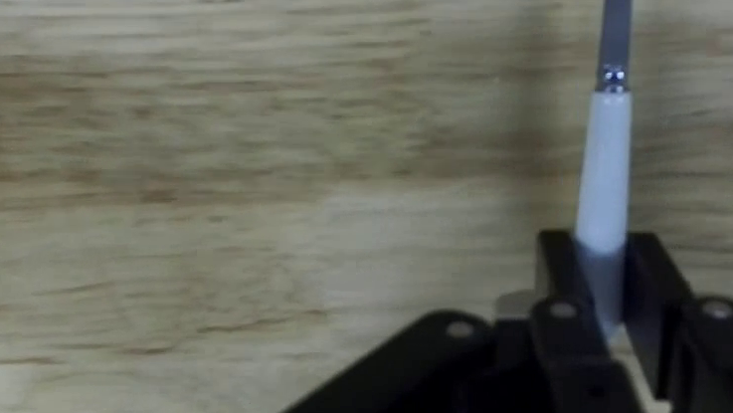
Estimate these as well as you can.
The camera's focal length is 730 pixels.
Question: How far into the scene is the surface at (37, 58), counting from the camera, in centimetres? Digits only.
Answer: 18.1

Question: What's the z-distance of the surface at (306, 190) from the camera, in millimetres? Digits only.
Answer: 184

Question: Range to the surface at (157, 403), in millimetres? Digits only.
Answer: 211

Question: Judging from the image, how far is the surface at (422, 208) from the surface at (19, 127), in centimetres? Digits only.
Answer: 9.8

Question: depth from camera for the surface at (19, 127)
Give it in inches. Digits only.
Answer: 7.4

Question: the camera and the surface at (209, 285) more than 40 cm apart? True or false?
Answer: False.

